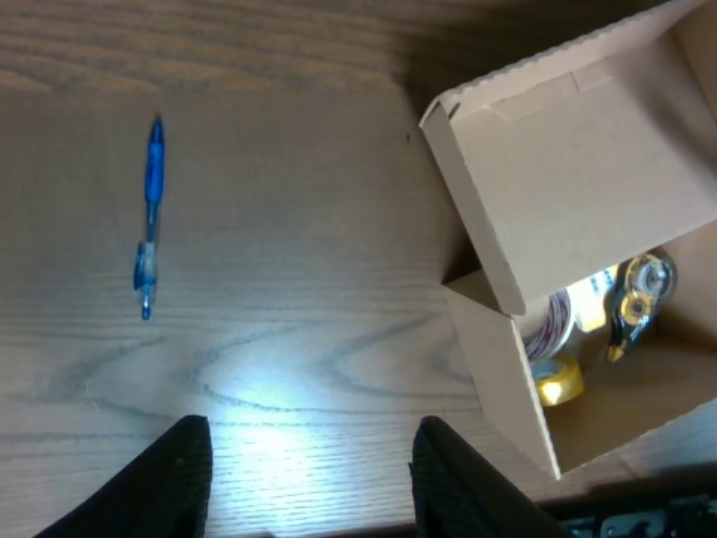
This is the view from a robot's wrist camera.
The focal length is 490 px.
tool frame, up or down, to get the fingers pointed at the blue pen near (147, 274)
Down

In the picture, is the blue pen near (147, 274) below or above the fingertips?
Above

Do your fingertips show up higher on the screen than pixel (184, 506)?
Yes

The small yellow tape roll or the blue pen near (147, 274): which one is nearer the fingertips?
The blue pen

